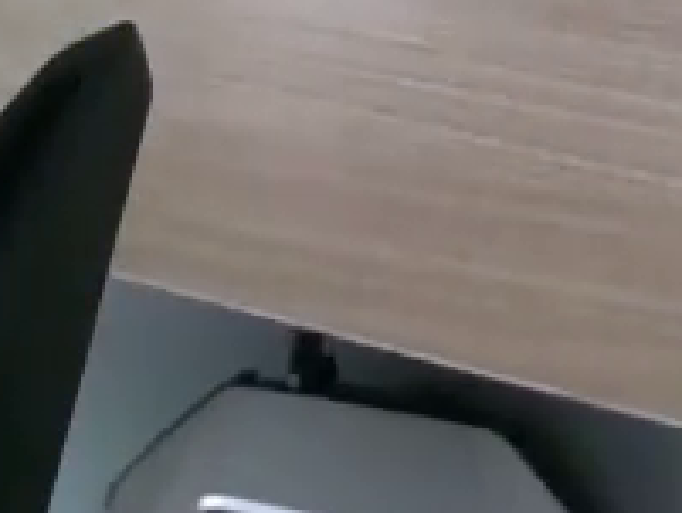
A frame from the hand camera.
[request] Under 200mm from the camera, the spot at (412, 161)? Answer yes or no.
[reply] no
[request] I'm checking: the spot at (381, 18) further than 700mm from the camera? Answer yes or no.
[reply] no
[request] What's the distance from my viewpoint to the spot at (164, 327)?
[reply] 1170mm
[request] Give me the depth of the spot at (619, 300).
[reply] 321mm
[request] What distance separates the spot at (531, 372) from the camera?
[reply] 330mm
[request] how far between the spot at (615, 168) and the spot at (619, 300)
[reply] 39mm
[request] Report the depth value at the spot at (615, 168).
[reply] 323mm
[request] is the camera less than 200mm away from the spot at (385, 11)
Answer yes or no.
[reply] no
